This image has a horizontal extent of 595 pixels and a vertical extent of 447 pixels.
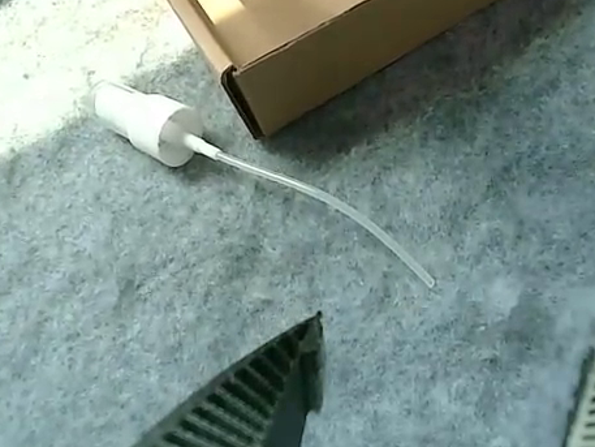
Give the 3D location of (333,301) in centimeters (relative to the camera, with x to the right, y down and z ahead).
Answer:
(1.2, 2.7, 19.8)

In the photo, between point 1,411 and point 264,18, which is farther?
point 264,18

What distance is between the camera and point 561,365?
175 millimetres

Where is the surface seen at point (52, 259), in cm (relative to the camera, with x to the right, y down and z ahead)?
(-9.1, 1.4, 22.8)

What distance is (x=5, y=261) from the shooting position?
0.232 meters

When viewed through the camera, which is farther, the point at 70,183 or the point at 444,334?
the point at 70,183

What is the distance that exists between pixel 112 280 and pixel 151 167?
0.151ft

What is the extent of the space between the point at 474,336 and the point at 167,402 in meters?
0.104

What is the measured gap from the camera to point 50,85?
258 millimetres

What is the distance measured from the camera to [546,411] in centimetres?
17.2

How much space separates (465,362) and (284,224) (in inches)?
3.09

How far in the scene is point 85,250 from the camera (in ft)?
0.741

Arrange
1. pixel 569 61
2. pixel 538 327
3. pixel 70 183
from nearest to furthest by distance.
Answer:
1. pixel 538 327
2. pixel 569 61
3. pixel 70 183

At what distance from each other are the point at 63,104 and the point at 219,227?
9.1cm

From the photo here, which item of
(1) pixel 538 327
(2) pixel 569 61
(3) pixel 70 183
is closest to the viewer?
(1) pixel 538 327

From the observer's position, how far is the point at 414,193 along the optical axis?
205mm

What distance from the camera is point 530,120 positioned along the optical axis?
0.205 meters

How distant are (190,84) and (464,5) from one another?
0.360ft

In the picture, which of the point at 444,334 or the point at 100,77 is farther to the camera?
the point at 100,77

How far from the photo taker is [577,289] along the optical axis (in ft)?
0.597

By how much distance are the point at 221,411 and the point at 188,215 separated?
0.418 feet

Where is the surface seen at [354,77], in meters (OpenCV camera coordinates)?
(0.021, -0.053, 0.217)

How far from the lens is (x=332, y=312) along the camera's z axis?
0.197 metres
